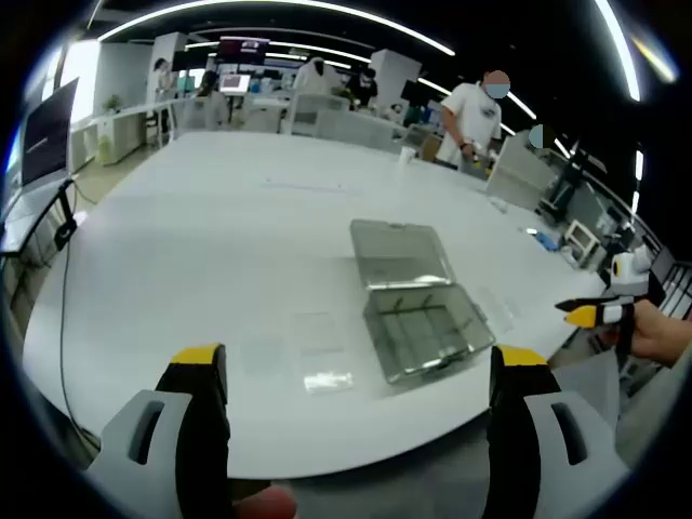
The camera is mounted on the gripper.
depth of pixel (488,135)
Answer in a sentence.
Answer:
It's about 140 cm away.
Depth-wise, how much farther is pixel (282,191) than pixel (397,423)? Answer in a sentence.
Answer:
Pixel (282,191) is 33 cm farther back.
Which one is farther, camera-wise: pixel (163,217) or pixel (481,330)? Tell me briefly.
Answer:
Farther: pixel (163,217)
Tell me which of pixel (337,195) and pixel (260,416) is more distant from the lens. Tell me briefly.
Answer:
Pixel (337,195), by depth.
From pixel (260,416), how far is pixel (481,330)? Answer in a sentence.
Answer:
That's roughly 30 cm.
